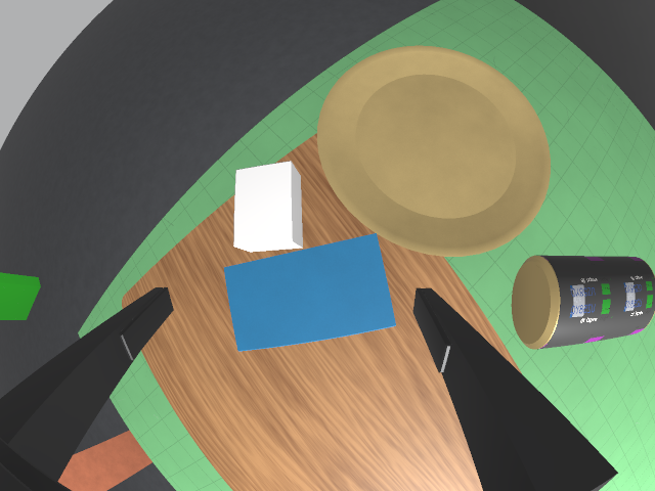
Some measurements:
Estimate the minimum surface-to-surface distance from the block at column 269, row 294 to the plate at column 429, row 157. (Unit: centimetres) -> 0.6
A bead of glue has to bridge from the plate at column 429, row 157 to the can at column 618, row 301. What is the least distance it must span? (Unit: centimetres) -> 2.0
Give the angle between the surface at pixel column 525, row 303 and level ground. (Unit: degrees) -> 90
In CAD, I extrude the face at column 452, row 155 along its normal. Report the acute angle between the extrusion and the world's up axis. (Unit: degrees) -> 0
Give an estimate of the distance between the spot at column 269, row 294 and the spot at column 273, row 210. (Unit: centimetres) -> 6.4
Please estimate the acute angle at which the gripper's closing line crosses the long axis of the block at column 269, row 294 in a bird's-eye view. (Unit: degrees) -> 11
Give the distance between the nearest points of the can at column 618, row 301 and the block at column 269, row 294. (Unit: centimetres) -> 9.8
